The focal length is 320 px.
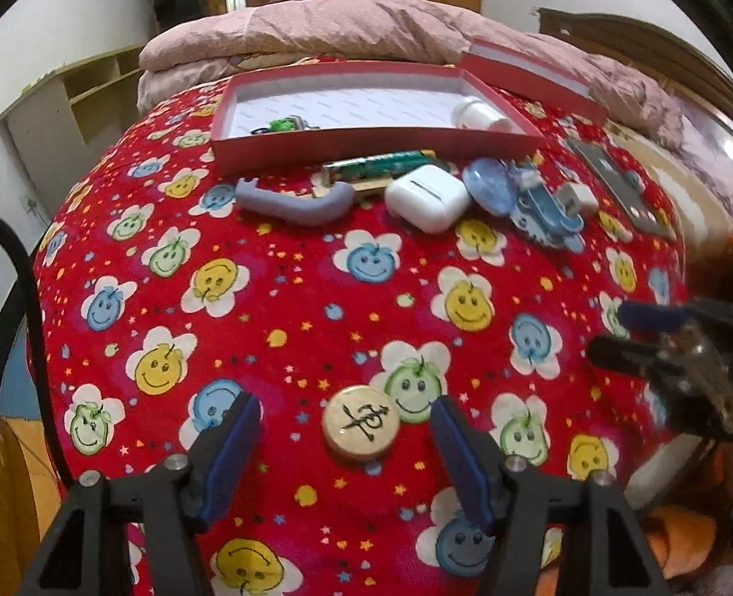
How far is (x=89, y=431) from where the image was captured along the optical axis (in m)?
0.102

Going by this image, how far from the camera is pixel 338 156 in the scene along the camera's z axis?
0.731 ft

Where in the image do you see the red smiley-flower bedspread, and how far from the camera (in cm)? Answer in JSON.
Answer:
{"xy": [304, 294], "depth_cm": 16.1}

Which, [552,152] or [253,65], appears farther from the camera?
[253,65]

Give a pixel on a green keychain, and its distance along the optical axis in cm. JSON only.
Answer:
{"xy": [281, 125], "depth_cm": 22.1}

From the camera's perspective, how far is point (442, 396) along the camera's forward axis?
0.112 metres

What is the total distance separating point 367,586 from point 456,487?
0.190 feet

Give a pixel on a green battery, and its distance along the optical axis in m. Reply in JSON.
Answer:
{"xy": [382, 164], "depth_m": 0.197}

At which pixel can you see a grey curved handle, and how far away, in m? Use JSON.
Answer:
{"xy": [294, 205], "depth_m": 0.175}

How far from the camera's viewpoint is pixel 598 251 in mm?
204

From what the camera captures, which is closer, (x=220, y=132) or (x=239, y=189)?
(x=239, y=189)

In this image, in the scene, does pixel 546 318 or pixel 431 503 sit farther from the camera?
pixel 546 318

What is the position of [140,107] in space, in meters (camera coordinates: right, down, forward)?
(-0.593, -0.533, 0.586)

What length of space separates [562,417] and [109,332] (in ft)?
0.811

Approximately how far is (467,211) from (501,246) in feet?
0.114

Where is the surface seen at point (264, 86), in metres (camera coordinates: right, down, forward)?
(-0.110, -0.243, 0.292)

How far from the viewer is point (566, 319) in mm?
165

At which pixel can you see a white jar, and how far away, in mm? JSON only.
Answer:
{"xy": [476, 114], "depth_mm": 228}

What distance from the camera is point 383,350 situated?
0.482 feet

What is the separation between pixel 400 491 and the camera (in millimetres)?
109

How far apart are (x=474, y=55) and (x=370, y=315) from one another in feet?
1.724

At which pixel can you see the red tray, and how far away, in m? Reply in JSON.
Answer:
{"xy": [356, 140], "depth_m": 0.212}

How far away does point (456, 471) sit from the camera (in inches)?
3.40
